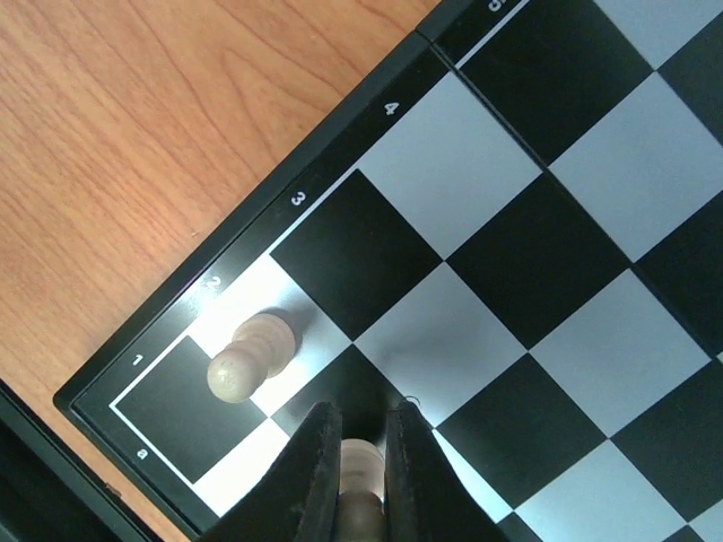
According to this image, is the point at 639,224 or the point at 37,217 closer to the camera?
the point at 639,224

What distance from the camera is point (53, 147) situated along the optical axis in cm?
13.1

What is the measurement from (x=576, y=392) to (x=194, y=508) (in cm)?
11.0

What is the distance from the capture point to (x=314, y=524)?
56 millimetres

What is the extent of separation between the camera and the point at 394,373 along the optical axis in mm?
115

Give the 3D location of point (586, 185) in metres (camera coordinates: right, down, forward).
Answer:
(0.054, -0.020, 0.105)

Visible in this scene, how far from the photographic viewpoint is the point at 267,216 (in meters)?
0.113

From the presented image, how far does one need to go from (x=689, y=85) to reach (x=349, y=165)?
8.1 cm

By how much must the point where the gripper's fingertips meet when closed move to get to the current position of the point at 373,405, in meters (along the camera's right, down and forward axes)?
(0.002, 0.002, 0.022)

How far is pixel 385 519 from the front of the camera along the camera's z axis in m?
0.083

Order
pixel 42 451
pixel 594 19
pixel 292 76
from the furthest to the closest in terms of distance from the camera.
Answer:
pixel 42 451, pixel 292 76, pixel 594 19

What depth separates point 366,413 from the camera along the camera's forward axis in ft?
0.386

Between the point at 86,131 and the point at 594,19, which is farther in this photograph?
the point at 86,131

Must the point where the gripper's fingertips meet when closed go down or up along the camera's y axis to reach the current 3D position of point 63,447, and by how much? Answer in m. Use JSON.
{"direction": "down", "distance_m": 0.036}

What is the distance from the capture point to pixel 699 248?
4.14 inches

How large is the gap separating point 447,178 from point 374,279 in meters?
0.031

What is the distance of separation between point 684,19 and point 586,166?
0.038 metres

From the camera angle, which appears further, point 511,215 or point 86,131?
point 86,131

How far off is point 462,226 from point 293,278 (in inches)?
1.76

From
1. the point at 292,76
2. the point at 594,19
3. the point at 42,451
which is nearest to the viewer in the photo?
the point at 594,19

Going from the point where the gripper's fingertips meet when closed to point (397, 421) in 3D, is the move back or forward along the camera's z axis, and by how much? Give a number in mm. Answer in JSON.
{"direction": "back", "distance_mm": 18}

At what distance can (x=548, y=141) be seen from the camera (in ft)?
0.343

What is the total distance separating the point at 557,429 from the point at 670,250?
5.3 cm

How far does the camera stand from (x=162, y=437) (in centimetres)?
12.4

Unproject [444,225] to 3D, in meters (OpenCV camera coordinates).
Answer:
(0.020, -0.011, 0.109)

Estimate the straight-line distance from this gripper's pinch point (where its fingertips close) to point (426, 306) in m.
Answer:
0.034

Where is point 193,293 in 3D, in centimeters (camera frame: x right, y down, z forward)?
(-4.5, 0.6, 11.7)
